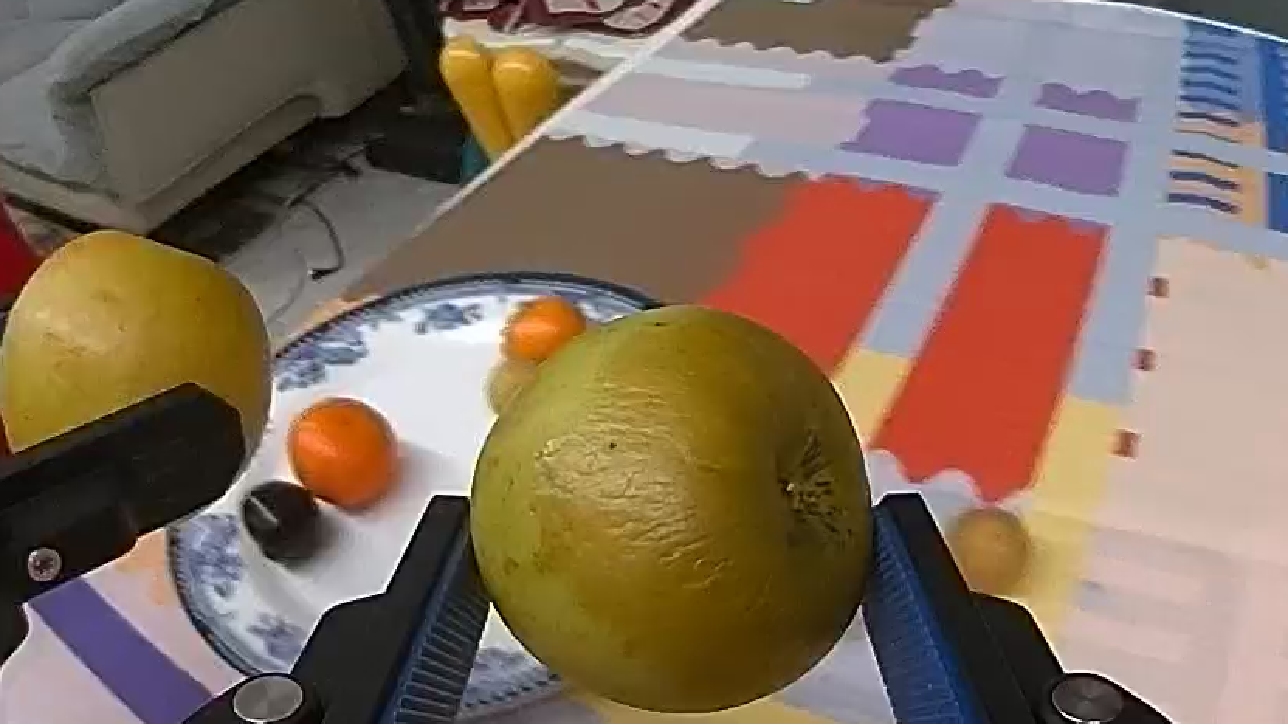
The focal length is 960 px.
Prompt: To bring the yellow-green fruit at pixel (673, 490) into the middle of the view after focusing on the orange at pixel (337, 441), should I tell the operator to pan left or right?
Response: Right

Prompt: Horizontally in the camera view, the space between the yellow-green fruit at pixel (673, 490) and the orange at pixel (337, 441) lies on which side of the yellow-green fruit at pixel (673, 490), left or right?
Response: Left

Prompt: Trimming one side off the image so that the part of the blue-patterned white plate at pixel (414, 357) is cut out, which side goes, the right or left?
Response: Left

